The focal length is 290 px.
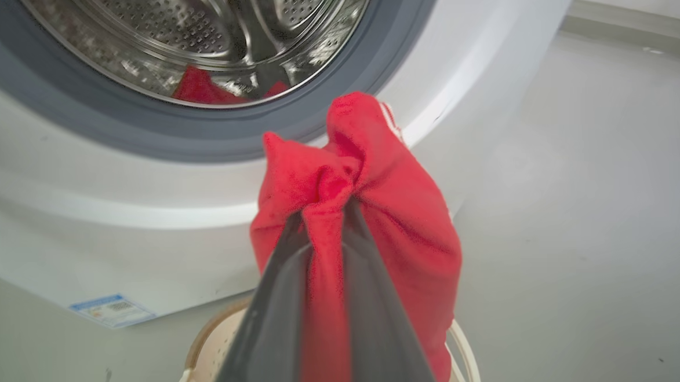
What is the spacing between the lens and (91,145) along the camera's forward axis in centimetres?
23.0

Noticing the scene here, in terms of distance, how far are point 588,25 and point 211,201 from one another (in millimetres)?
1642

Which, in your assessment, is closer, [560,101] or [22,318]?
[22,318]

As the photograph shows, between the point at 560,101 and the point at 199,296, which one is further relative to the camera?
the point at 560,101

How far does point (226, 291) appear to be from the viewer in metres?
0.473

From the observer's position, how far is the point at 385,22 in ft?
0.797

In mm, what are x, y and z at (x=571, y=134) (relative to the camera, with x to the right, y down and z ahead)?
(638, -156, 781)

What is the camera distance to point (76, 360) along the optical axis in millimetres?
447

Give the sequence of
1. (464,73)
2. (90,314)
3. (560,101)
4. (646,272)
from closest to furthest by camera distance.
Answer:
(464,73) < (90,314) < (646,272) < (560,101)

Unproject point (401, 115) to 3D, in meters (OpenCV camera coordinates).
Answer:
(0.068, -0.084, 0.316)

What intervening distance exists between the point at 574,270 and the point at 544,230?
0.089 meters

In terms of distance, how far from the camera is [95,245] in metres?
0.290

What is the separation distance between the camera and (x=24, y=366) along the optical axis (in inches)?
17.41

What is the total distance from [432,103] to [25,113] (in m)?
0.353

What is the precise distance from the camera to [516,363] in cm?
45.2

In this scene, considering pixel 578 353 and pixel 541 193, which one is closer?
pixel 578 353

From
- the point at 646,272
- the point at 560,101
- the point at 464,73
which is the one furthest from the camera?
the point at 560,101

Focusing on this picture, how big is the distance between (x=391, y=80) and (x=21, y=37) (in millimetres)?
295

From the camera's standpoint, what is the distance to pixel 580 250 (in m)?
0.567

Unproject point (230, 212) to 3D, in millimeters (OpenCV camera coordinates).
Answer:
(-129, 26, 336)

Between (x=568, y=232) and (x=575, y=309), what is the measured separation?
16.3 centimetres

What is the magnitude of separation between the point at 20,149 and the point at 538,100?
1.123 meters

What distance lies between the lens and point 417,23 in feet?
0.776
